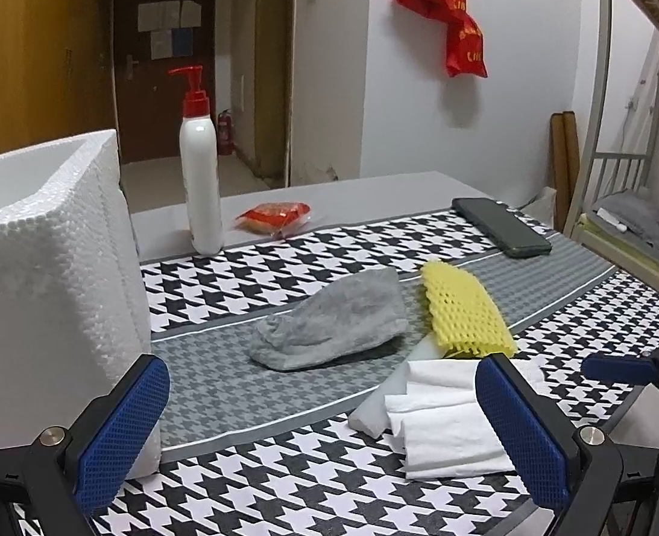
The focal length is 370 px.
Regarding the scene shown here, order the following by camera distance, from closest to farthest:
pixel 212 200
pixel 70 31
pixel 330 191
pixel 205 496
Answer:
pixel 205 496
pixel 212 200
pixel 330 191
pixel 70 31

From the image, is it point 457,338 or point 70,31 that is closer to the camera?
point 457,338

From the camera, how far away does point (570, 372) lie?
25.2 cm

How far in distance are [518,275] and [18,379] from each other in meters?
0.437

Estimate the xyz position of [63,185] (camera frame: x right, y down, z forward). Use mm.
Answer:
(-101, -30, 112)

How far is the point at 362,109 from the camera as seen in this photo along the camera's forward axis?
4.476 feet

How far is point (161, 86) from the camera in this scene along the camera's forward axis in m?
3.109

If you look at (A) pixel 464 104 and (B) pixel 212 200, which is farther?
(A) pixel 464 104

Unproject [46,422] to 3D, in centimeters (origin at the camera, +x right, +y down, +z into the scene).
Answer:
(-13.1, 7.5, 12.5)

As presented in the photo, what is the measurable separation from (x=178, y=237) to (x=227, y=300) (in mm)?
147

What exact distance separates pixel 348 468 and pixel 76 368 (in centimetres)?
15.4

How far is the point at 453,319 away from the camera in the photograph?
0.278m

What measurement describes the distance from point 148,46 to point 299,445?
152.59 inches

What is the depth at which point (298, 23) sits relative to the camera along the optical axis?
1.708 m

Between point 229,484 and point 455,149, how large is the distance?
174.1 centimetres

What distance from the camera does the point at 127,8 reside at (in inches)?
99.44

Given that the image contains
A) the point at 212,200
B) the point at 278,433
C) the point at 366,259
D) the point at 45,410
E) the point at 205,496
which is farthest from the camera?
the point at 366,259

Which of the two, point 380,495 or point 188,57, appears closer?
point 380,495

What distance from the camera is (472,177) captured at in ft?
5.804

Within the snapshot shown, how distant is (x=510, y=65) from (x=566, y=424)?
6.589ft

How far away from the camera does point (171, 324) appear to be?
0.294 metres

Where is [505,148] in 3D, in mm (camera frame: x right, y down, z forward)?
(961, -637, 1782)

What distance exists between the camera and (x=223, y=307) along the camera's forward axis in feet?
1.044
